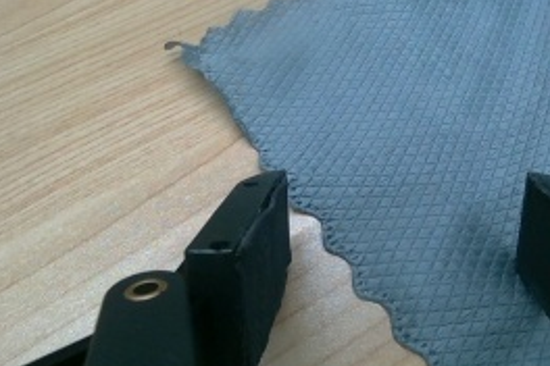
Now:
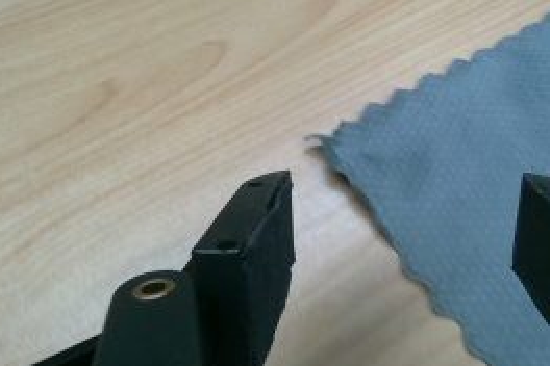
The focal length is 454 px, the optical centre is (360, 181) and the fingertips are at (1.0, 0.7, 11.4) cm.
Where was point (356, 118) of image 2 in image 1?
[226, 24]
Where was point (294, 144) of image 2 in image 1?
[161, 54]
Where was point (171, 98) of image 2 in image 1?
[40, 19]
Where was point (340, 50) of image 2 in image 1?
out of view
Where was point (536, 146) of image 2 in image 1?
[429, 43]
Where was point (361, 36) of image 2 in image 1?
out of view
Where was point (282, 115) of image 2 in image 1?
[155, 28]
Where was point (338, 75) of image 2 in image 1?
out of view
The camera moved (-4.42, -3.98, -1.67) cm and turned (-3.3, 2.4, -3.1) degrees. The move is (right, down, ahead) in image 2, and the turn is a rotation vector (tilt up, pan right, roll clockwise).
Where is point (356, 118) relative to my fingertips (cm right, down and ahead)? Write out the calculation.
Same point in image 1: (226, 24)
Lens distortion: small
Corrected for the turn = (226, 24) rotated by (3.3, -2.4, 3.1) degrees = (212, -16)
Parallax in x = 212 - 356 = -144 px
Pixels from centre = 212 - 360 = -148 px
Depth = (focal length · move right - pixels from centre · move ahead) / parallax = (454 · (-4.42) - (-148) · (-1.67)) / (-144) = (-2006.68 - 247.16) / (-144) = -2253.84 / (-144) = 15.7 cm
Right of the camera = (x - centre x) · depth / focal length = (356 - 360) · 15.7 / 454 = -0.1 cm
Down from the camera = (y - centre y) · depth / focal length = (118 - 181) · 15.7 / 454 = -2.2 cm
From the fingertips = (right, down, depth) - fingertips = (-0.1, -2.2, 15.7) - (1.0, 0.7, 11.4) = (-1.1, -2.9, 4.3) cm
If I closed now, would that point be between the fingertips? no
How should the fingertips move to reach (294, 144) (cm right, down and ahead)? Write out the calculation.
Same point in image 1: (161, 54)
Lens distortion: small
Corrected for the turn = (161, 54) rotated by (3.3, -2.4, 3.1) degrees = (142, 11)
Parallax in x = 142 - 294 = -152 px
Pixels from centre = 142 - 360 = -218 px
Depth = (focal length · move right - pixels from centre · move ahead) / parallax = (454 · (-4.42) - (-218) · (-1.67)) / (-152) = (-2006.68 - 364.06) / (-152) = -2370.74 / (-152) = 15.6 cm
Right of the camera = (x - centre x) · depth / focal length = (294 - 360) · 15.6 / 454 = -2.3 cm
Down from the camera = (y - centre y) · depth / focal length = (144 - 181) · 15.6 / 454 = -1.3 cm
From the fingertips = (right, down, depth) - fingertips = (-2.3, -1.3, 15.6) - (1.0, 0.7, 11.4) = (-3.3, -2.0, 4.2) cm
If I closed now, would that point be between the fingertips? no
